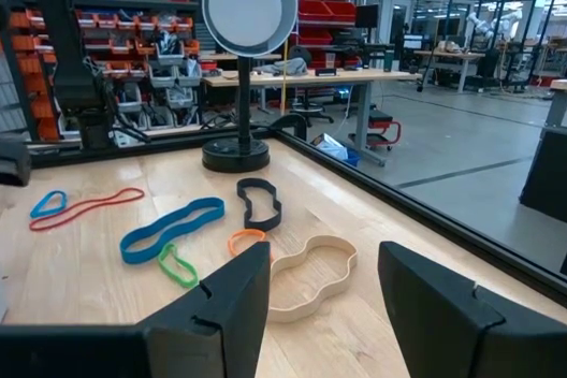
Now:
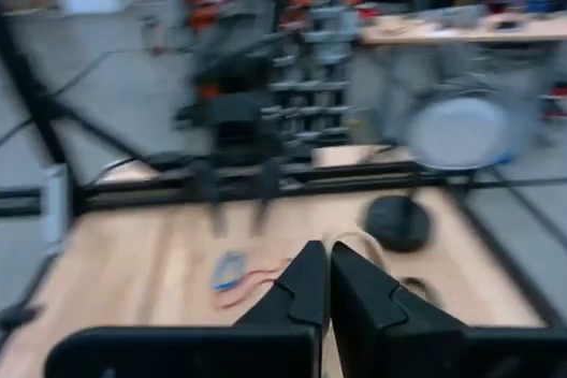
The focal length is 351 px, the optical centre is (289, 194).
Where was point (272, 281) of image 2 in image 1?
[108, 204]
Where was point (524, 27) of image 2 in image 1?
[337, 74]
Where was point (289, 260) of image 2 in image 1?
[126, 190]
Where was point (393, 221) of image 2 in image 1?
[228, 148]
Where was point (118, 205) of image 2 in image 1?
out of view
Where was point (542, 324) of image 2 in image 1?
[359, 188]
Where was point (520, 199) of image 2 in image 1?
hidden
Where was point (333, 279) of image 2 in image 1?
on the gripper
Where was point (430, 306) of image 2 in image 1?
on the gripper
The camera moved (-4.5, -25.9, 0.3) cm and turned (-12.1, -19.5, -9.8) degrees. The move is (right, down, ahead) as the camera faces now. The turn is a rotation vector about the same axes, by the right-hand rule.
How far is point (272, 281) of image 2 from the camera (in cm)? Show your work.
In image 1: (108, 204)
Lens distortion: small
With the camera's turn undone = (108, 204) rotated by (12.1, 19.5, 9.8) degrees = (245, 113)
Shift in y = 113 - 281 = -168 px
Pixels from centre = 113 - 194 = -81 px
Depth = (focal length · move down - pixels from centre · move ahead) / shift = (351 · (-25.9) - (-81) · 0.3) / (-168) = (-9090.9 - (-24.3)) / (-168) = -9066.6 / (-168) = 54.0 cm
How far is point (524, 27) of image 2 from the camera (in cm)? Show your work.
In image 1: (337, 74)
Lens distortion: small
With the camera's turn undone = (337, 74) rotated by (12.1, 19.5, 9.8) degrees = (517, -16)
Shift in y = -16 - 27 = -43 px
Pixels from centre = -16 - 194 = -210 px
Depth = (focal length · move down - pixels from centre · move ahead) / shift = (351 · (-25.9) - (-210) · 0.3) / (-43) = (-9090.9 - (-63)) / (-43) = -9027.9 / (-43) = 210.0 cm
